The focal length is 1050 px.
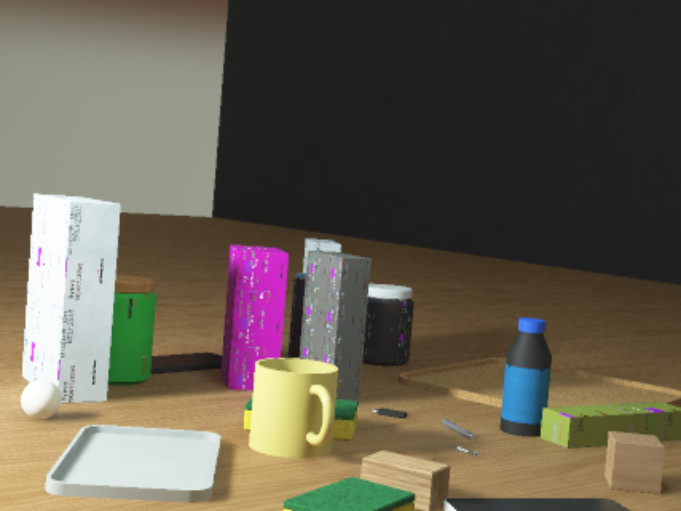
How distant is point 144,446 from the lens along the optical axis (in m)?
0.994

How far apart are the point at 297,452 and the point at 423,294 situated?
5.530ft

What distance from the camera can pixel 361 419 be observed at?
3.919ft

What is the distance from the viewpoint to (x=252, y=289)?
129.3 centimetres

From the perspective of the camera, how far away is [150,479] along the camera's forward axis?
2.917ft

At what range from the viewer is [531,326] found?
117.4 cm

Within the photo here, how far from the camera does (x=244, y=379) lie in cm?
130.0

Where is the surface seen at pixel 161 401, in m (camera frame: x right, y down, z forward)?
(-0.203, 0.166, 1.203)

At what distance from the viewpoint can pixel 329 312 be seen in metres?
1.267

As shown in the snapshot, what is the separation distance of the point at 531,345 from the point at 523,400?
61mm

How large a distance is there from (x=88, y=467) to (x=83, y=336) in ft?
0.892

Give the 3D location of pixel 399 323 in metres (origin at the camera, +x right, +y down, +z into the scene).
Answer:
(0.087, 0.100, 1.554)

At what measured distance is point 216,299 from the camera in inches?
87.16
